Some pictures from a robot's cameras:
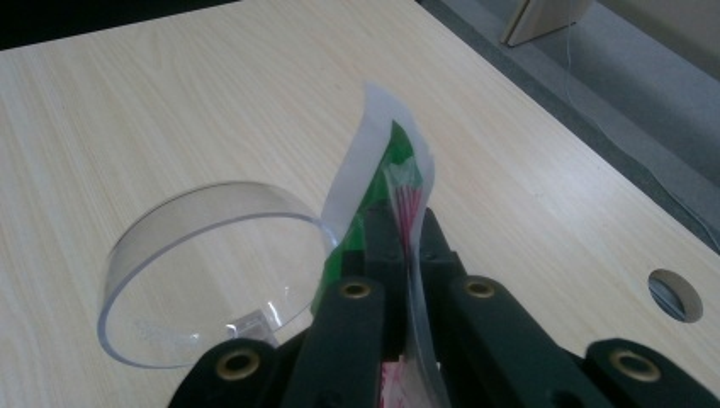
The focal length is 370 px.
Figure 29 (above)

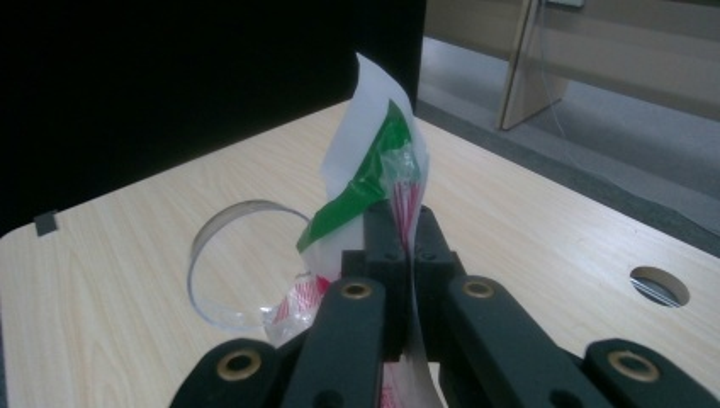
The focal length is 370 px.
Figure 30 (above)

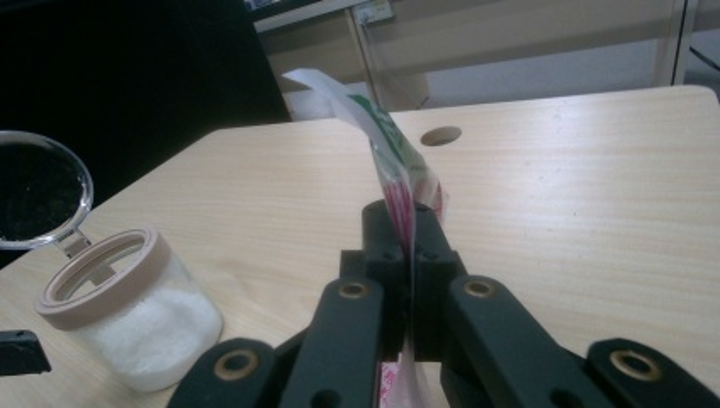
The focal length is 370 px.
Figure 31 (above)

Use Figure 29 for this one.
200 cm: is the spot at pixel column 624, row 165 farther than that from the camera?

Nope

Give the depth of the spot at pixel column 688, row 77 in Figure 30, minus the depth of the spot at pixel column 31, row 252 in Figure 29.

94.3 cm

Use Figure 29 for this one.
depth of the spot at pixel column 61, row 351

Roughly 23.3 cm

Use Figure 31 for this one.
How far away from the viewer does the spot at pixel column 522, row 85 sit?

Roughly 176.9 cm

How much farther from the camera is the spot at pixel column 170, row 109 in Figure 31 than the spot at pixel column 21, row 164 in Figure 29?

90.9 cm

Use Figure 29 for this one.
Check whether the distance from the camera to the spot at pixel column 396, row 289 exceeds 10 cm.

Nope

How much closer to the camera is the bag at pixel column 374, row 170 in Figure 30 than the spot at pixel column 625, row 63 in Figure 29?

156.2 cm

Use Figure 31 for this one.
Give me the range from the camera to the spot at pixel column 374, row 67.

Roughly 175.3 cm

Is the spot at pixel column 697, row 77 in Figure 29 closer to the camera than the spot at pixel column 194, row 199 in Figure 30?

Nope

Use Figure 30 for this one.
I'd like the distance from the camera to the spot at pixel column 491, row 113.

Roughly 190.0 cm

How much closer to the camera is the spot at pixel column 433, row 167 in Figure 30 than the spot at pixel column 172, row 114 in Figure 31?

68.8 cm

